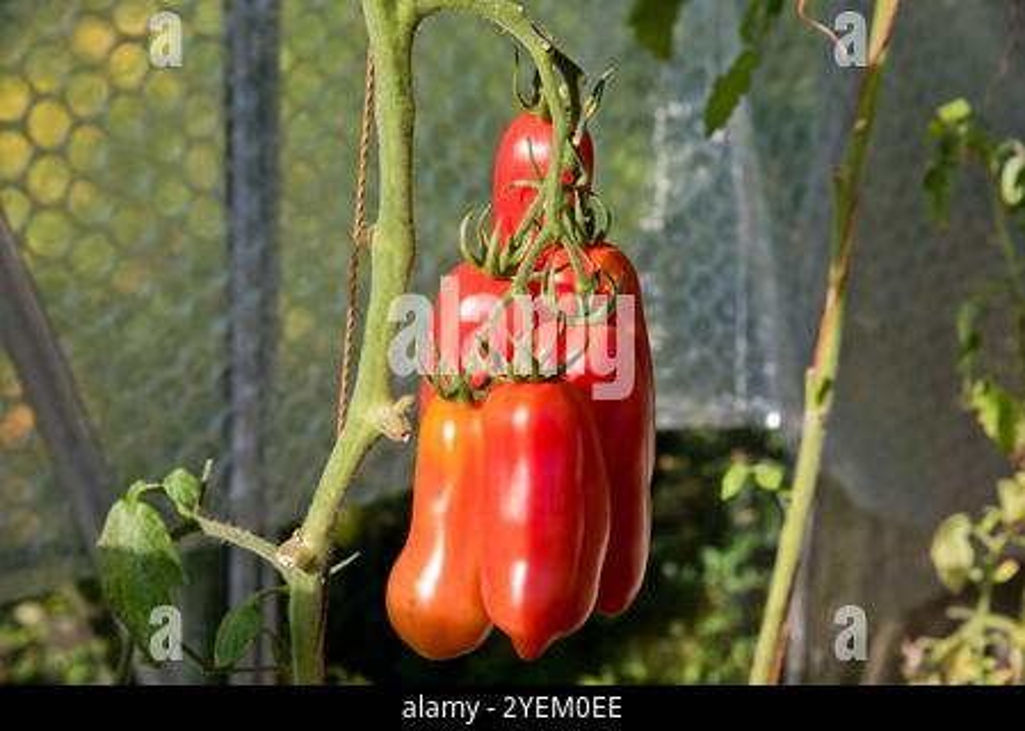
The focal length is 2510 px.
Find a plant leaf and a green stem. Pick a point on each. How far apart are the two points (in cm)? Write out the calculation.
Plant leaf: at (138, 567), depth ≈ 86.9 cm
Green stem: at (238, 540), depth ≈ 81.9 cm
Difference across the image ≈ 4.2 cm
Depth difference = 86.9 - 81.9 = 5.0 cm
Total distance = √(difference across the image² + depth difference²) = √(4.2² + 5.0²) = 6.5 cm
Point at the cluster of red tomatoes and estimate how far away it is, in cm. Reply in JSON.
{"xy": [530, 458], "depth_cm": 76.4}
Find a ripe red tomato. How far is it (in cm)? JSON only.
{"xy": [619, 419], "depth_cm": 79.2}
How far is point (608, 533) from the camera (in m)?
0.779
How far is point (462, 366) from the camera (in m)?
0.778
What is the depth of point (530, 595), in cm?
76.3
